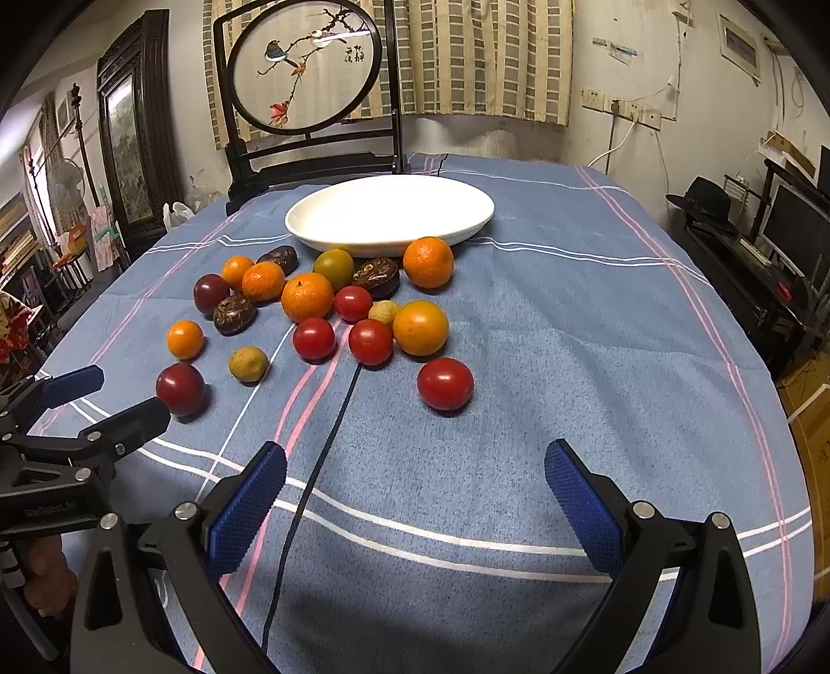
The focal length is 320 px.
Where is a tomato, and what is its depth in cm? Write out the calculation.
Pixel: (445, 380)
Edges: (417, 384), (473, 384)
Size in the image = 473 - 417 = 56 px
Physical size: about 3.2 cm
Depth = focal length * physical size / size in the image = 320 * 3.2 / 56 = 18.3 cm
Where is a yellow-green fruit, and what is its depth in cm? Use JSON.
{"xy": [249, 361], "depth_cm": 19.9}
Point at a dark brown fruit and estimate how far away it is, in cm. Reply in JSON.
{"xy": [378, 275], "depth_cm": 26.1}
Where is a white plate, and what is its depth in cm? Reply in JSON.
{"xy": [373, 216], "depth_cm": 39.9}
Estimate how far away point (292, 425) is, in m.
0.181
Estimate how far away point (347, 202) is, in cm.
43.0
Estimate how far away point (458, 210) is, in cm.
39.5
